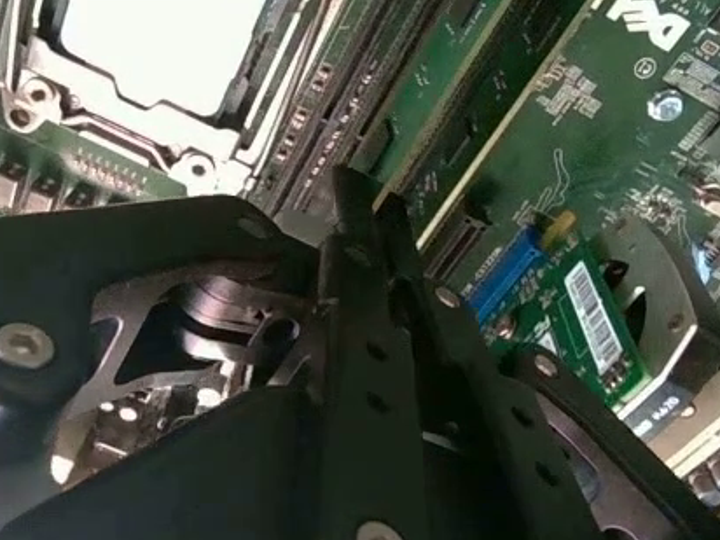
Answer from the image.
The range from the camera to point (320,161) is 18.8 cm.
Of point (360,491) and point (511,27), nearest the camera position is point (360,491).
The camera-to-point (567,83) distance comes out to 17.5 cm.
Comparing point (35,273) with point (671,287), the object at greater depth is point (671,287).
